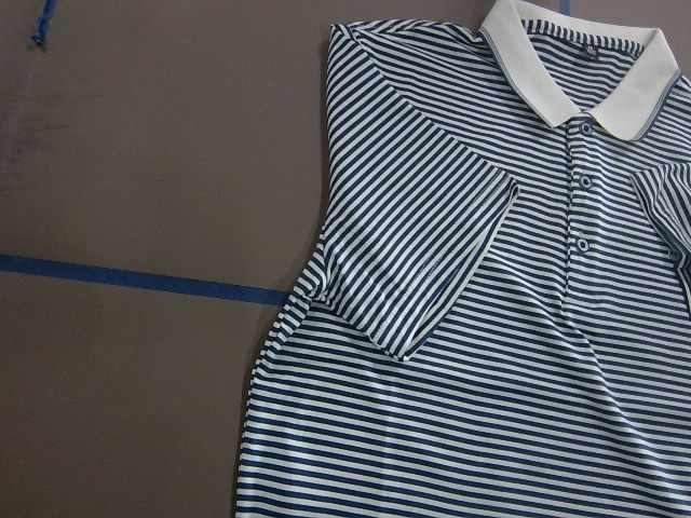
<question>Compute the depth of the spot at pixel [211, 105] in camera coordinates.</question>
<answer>Its depth is about 34.9 centimetres.</answer>
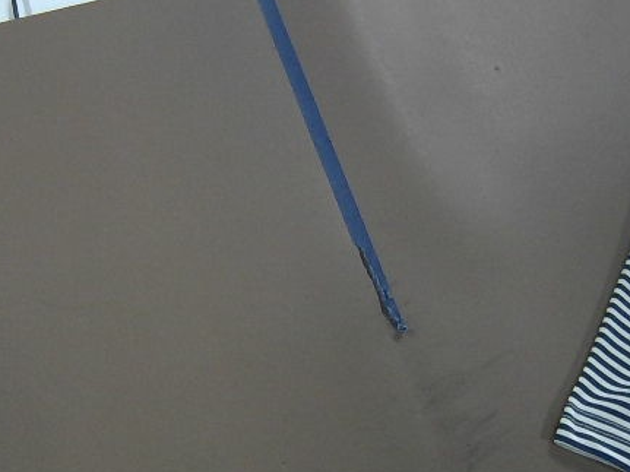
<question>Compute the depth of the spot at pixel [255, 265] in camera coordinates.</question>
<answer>Its depth is about 37.1 centimetres.</answer>
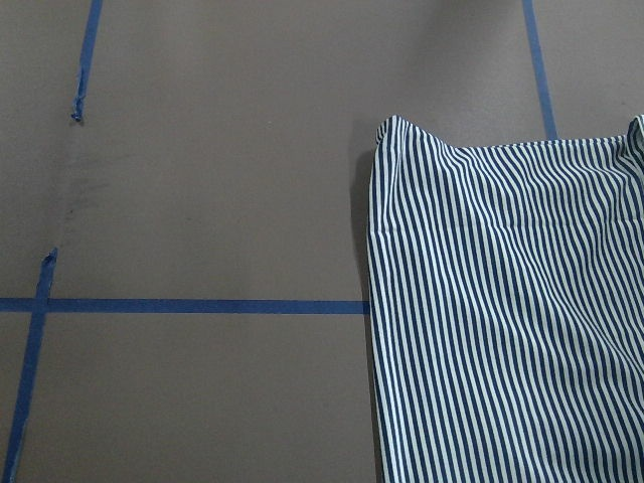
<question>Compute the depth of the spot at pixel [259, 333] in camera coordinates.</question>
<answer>Its depth is about 33.5 centimetres.</answer>
